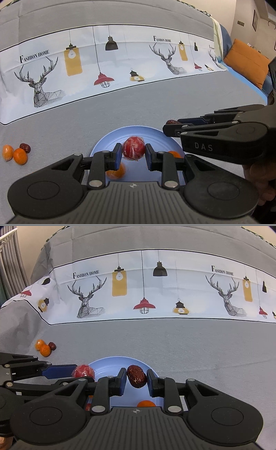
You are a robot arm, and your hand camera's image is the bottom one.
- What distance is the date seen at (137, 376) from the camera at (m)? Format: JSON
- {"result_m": 0.134}
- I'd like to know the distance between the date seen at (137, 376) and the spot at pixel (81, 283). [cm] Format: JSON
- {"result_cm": 54.4}
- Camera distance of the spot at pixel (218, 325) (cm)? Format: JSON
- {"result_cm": 38.7}
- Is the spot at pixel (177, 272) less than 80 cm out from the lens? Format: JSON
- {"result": true}
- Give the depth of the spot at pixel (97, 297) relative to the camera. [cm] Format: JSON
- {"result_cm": 50.9}
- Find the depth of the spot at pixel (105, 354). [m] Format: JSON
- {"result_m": 0.339}
